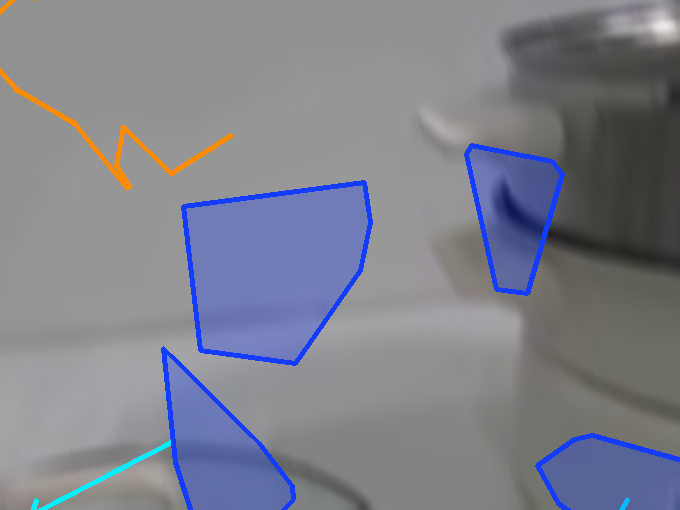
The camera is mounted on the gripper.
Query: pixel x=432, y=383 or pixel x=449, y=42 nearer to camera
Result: Pixel x=432, y=383.
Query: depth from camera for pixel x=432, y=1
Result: 0.687 m.
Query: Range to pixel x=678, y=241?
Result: 0.323 m.
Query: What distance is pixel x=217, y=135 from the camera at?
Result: 0.696 m.
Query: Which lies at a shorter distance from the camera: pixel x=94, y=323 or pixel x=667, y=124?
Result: Pixel x=667, y=124.
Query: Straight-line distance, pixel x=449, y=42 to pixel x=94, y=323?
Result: 0.351 m.
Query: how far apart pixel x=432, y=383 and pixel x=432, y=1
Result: 0.279 m.
